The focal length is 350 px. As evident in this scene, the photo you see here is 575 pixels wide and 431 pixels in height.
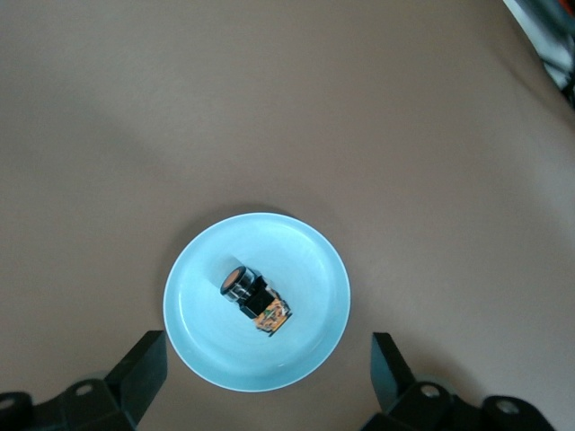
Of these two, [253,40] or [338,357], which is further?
[338,357]

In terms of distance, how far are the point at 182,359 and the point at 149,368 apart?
22.6 centimetres

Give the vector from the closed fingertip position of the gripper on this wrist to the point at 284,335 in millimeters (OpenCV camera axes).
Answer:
(4, 61, 206)

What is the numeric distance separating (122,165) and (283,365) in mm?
260

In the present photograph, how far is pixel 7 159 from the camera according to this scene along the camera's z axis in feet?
1.019

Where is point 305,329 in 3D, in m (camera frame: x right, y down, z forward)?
(0.016, 0.118, 0.373)

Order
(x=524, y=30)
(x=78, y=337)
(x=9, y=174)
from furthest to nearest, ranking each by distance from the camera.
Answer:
1. (x=524, y=30)
2. (x=78, y=337)
3. (x=9, y=174)

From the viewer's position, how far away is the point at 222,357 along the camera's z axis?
361mm

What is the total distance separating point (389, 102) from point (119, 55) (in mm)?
266

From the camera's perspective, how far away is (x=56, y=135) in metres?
0.315

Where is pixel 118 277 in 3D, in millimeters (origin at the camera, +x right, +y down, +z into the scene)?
(-169, 57, 339)

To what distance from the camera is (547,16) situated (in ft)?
1.211

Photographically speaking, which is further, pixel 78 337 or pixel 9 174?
pixel 78 337

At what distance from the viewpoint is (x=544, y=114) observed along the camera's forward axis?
0.397 metres

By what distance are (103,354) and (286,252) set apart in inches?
8.22

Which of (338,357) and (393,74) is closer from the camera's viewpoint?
(393,74)

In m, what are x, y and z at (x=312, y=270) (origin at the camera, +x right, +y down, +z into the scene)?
(0.023, 0.054, 0.367)

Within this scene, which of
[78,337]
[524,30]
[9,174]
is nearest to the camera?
[9,174]

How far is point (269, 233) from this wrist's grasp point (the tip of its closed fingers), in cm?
19.6

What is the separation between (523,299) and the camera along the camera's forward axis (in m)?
0.424

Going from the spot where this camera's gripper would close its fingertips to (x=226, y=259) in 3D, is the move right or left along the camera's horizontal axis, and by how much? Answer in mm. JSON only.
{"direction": "left", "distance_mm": 53}

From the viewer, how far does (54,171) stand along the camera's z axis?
0.318 m

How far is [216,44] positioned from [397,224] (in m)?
0.260

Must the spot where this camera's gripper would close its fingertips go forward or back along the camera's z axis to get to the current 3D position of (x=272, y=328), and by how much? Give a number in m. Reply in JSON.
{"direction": "forward", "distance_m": 0.178}

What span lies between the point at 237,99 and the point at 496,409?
1.035 feet

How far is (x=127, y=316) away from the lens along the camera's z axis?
34.5 cm

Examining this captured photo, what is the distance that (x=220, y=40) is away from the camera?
32.9 centimetres
